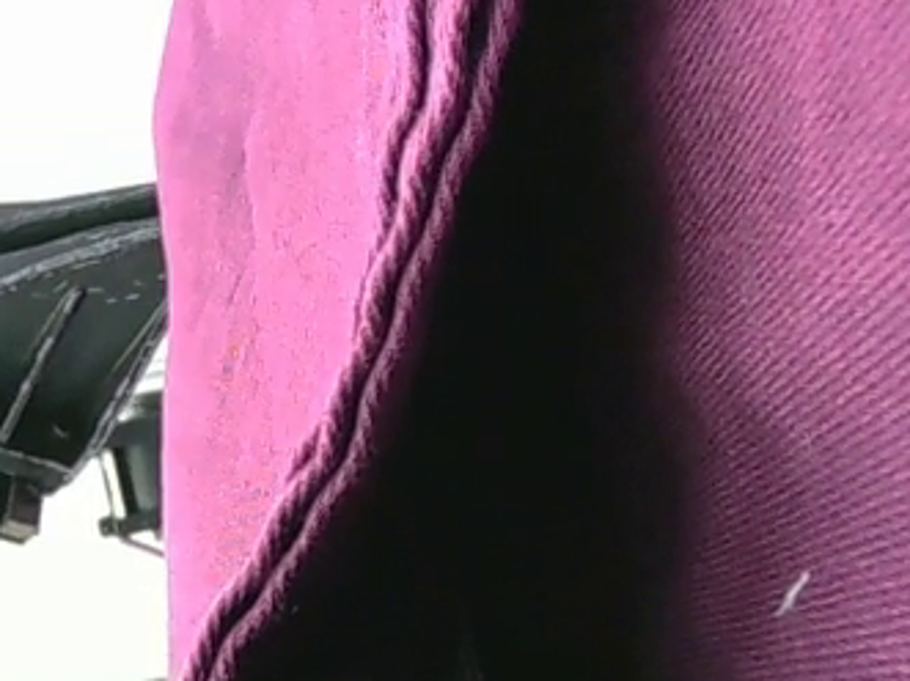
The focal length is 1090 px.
[request] How much left-right adjustment before the fingers are lined up with the fabric at <870, 168> in inches? Just the number. Positive means left.
[reply] -1.2
